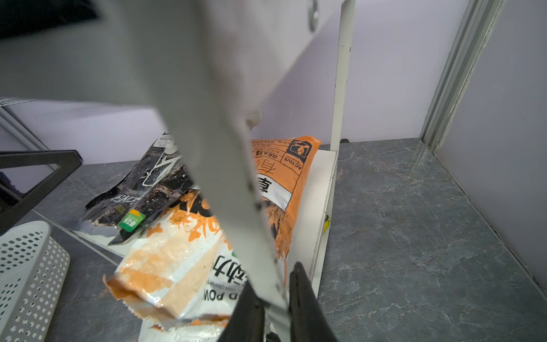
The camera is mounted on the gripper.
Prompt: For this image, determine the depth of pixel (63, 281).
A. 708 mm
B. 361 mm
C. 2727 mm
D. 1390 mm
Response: B

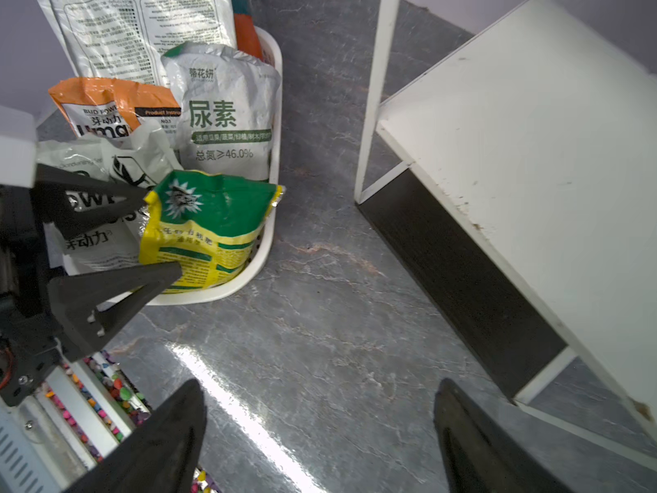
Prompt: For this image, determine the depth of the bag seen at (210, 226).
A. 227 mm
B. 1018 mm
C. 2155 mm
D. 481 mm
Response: A

